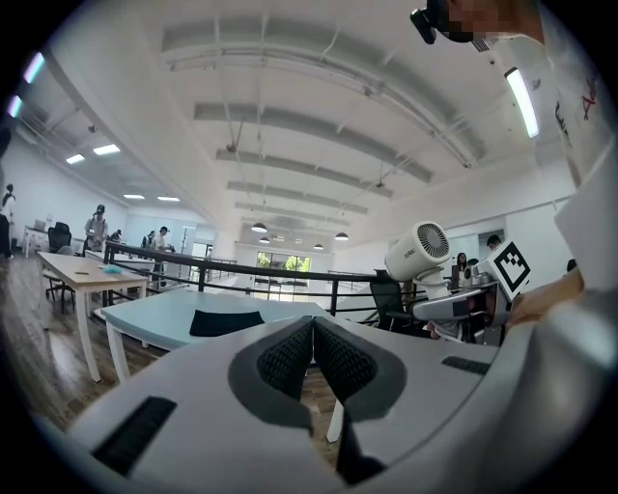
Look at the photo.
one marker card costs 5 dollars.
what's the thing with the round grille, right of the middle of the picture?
it looks like a white fan or air circulator.
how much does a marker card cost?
a marker card costs 5 dollars.
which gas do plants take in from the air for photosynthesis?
plants take in carbon dioxide for photosynthesis.
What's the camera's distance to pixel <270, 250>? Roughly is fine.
20 feet
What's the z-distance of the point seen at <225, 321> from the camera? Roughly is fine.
2 feet
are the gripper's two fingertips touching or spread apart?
touching at the tips
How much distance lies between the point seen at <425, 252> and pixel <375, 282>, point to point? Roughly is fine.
5 feet
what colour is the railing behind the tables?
the railing is black.
